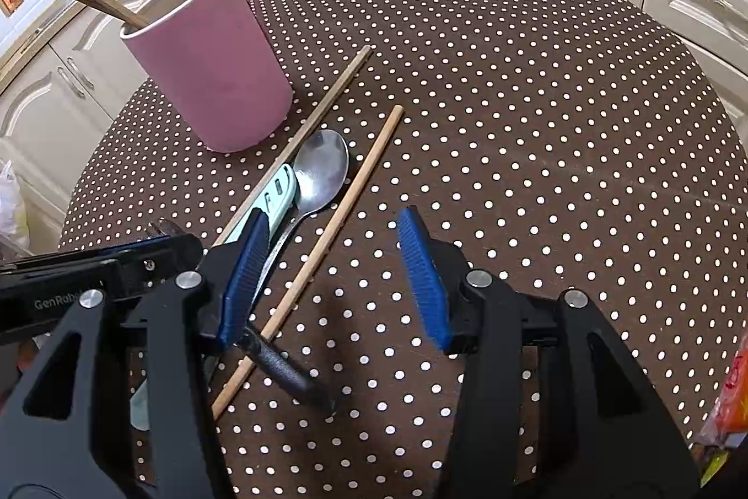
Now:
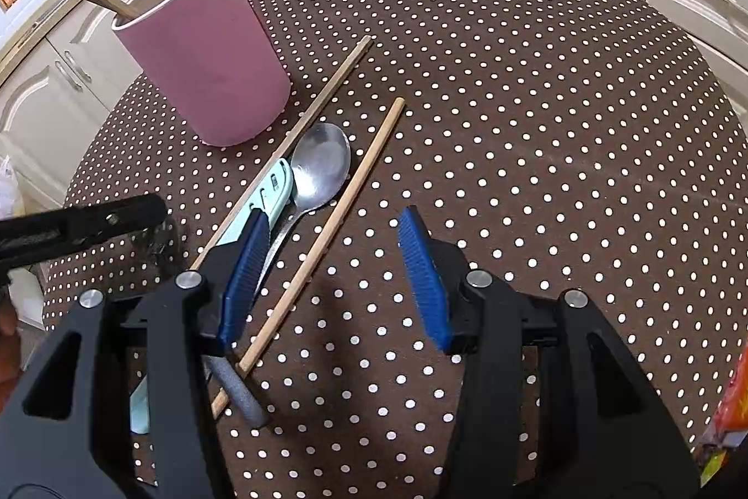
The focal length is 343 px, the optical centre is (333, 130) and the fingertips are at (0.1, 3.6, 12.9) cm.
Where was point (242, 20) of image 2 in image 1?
[246, 29]
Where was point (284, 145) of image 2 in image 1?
[286, 151]
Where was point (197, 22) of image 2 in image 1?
[204, 32]
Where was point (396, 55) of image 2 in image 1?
[395, 65]
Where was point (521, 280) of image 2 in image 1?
[515, 279]
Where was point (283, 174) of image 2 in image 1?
[286, 179]
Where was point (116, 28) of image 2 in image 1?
[124, 36]
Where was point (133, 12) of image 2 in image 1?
[140, 21]
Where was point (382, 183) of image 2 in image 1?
[381, 186]
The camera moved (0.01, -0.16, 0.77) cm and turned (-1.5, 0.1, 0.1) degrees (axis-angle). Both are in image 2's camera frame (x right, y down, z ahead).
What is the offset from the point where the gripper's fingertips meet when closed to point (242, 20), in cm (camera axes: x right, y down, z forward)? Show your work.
Same point in image 1: (246, 29)
Lens distortion: small
Corrected for the turn = (246, 29) rotated by (1.5, -0.1, -0.1) degrees = (244, 19)
Shift in x = 244 - 242 = 2 px, too small to triangulate
Depth ~ 17.9 cm
Right of the camera ~ -5.1 cm
Down from the camera ~ -6.1 cm
From the fingertips = (right, down, depth) - fingertips = (-5.1, -6.1, 17.9) - (0.1, 3.6, 12.9) = (-5.2, -9.7, 5.0) cm
Between the fingers? no
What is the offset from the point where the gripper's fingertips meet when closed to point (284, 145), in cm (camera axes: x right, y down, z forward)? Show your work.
Same point in image 1: (286, 151)
Lens distortion: small
Corrected for the turn = (286, 151) rotated by (1.5, -0.1, -0.1) degrees = (285, 142)
Shift in y = 142 - 145 = -3 px, too small to triangulate
Depth ~ 19.8 cm
Right of the camera = (x - centre x) * depth / focal length = (284 - 333) * 19.8 / 343 = -2.8 cm
Down from the camera = (y - centre y) * depth / focal length = (145 - 130) * 19.8 / 343 = 0.9 cm
From the fingertips = (right, down, depth) - fingertips = (-2.8, 0.9, 19.8) - (0.1, 3.6, 12.9) = (-2.9, -2.7, 6.9) cm
Between the fingers? no
